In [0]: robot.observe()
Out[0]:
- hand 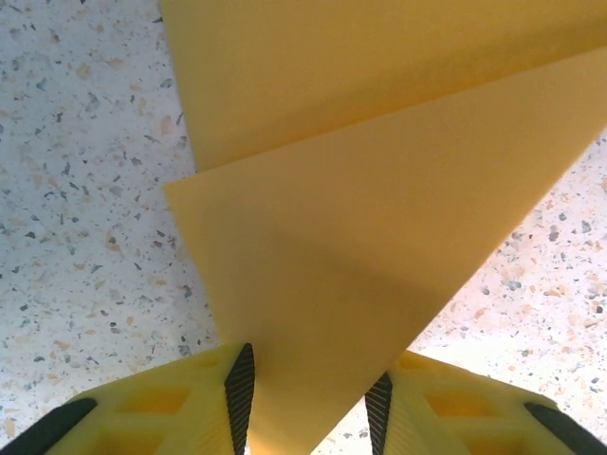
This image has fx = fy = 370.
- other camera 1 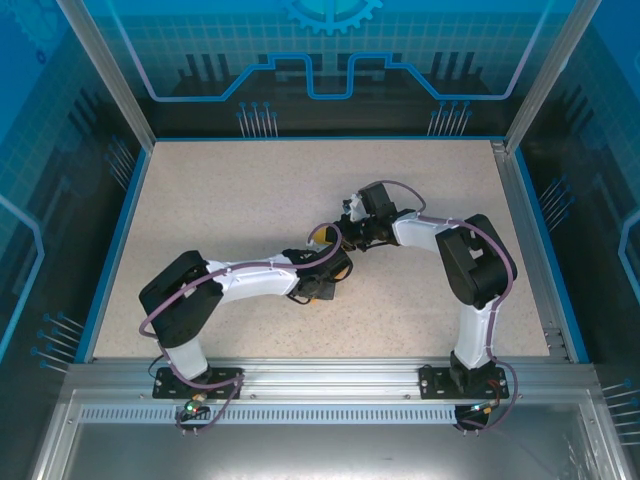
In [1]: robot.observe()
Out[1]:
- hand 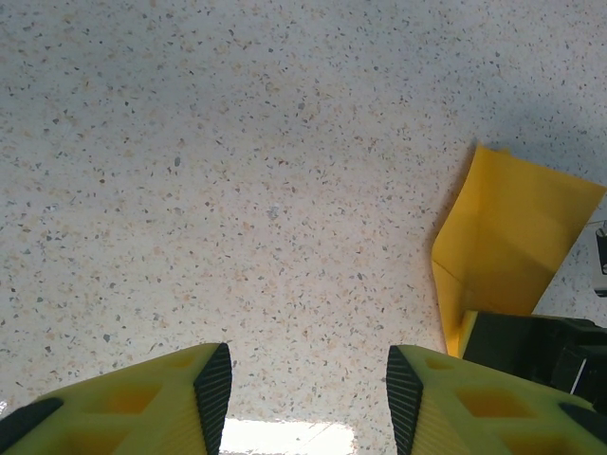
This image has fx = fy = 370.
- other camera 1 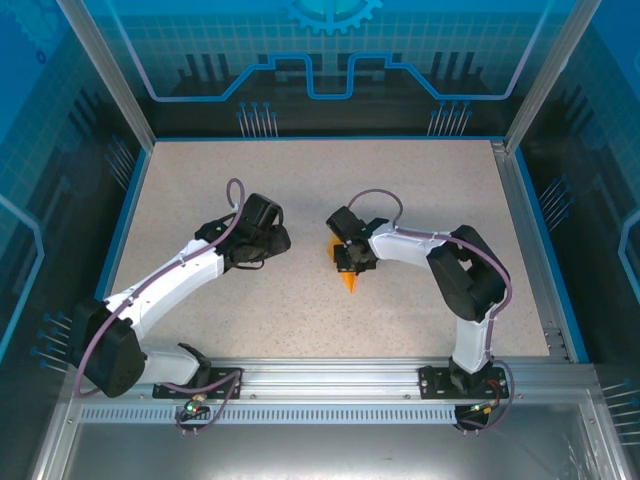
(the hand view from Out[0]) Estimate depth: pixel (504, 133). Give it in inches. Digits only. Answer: 3.3
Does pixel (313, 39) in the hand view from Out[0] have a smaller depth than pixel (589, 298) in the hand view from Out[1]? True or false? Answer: true
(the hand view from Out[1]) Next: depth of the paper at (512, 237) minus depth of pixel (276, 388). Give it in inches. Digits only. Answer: 1.5
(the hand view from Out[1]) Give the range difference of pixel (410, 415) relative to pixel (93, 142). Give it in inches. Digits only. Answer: -4.9
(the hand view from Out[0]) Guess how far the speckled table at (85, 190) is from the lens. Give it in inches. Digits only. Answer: 4.1
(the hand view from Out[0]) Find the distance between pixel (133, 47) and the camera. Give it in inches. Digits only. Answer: 4.0
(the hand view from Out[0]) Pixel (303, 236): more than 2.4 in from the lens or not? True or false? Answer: true
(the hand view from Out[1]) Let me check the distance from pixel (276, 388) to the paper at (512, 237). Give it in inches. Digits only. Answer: 7.8
